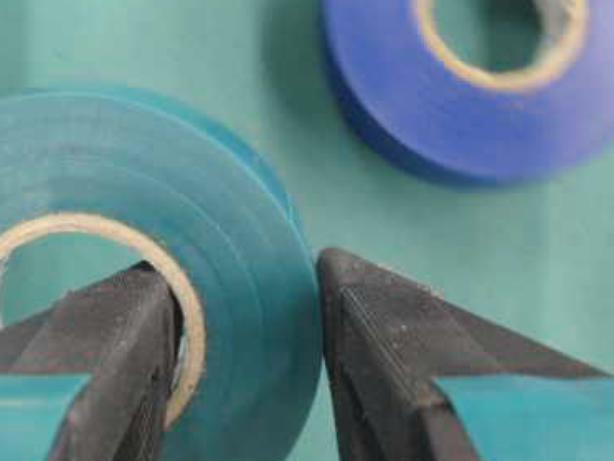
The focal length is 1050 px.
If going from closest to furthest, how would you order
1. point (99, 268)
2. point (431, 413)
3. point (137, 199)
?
point (431, 413) → point (137, 199) → point (99, 268)

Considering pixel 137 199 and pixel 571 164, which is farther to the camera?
pixel 571 164

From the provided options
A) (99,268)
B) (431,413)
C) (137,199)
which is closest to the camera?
(431,413)

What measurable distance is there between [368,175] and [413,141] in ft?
0.064

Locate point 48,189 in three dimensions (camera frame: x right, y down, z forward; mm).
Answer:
(-32, -5, 127)

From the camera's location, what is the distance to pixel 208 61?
9.26 inches

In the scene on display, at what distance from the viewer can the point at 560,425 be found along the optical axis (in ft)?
0.258

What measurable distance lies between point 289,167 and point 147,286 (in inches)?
4.38

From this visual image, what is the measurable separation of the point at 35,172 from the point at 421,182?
12.7 cm

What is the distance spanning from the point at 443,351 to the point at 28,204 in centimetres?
5.6

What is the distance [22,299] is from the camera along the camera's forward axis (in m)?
0.221

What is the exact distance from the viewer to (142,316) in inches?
4.59

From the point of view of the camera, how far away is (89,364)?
0.317ft

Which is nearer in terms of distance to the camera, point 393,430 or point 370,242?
point 393,430

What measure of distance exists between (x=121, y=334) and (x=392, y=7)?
13.6 centimetres

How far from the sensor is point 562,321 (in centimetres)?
24.0

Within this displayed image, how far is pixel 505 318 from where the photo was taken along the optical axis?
0.783 feet

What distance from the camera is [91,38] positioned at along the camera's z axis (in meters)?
0.232

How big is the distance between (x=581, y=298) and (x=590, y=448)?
0.562ft

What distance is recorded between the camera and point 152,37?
0.234 m

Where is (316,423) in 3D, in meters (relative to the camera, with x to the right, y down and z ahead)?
(0.002, 0.042, 0.229)

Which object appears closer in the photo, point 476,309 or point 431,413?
point 431,413

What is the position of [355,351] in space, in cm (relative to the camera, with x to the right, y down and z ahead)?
(0.5, 1.3, 11.6)
